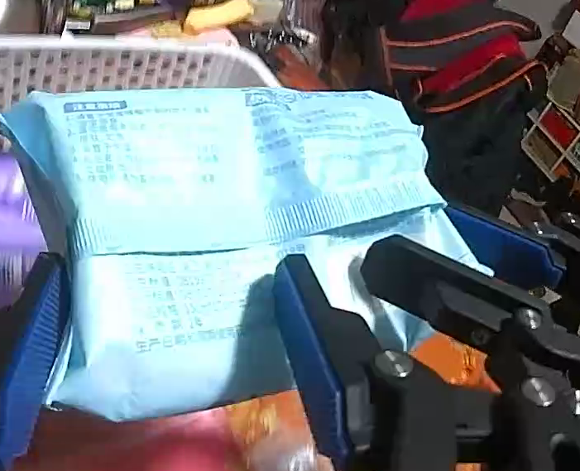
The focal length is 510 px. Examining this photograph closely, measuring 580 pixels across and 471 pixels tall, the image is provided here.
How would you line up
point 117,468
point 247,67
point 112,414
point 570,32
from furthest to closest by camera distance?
point 570,32 > point 247,67 > point 117,468 > point 112,414

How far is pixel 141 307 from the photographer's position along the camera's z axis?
4.30 inches

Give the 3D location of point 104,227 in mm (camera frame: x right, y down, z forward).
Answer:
(-42, -1, 110)

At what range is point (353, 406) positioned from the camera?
83 mm

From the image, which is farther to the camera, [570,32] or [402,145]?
[570,32]

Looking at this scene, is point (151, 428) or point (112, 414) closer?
point (112, 414)

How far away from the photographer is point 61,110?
116mm

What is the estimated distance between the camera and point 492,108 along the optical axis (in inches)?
31.18

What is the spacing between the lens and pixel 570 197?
8.329 ft

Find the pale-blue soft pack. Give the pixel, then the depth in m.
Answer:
(210, 206), 0.126 m

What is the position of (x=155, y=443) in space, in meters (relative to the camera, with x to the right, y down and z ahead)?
(-0.073, 0.128, 0.282)

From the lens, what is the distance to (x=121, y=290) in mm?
108

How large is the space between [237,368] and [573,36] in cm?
289.0

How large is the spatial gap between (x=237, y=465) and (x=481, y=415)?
23.9 centimetres

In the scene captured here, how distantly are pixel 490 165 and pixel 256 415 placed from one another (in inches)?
25.66

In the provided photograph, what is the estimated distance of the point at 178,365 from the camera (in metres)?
0.114

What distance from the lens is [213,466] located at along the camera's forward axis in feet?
0.917
